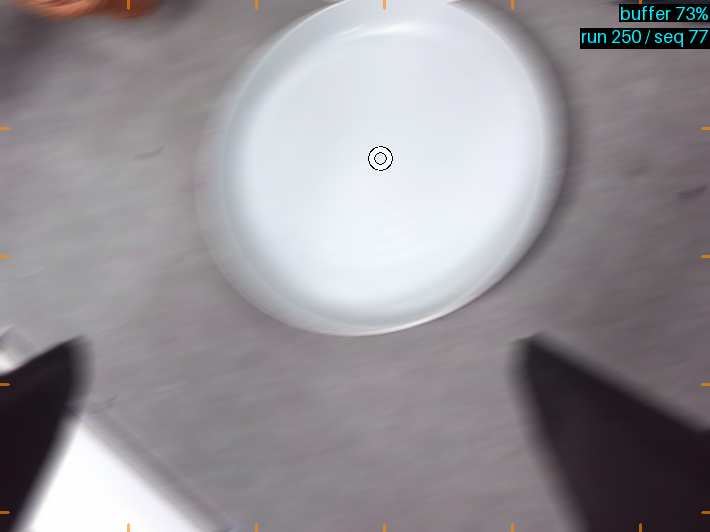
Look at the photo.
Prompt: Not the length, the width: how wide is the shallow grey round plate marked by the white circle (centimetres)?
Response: Looks like 18.6 centimetres.

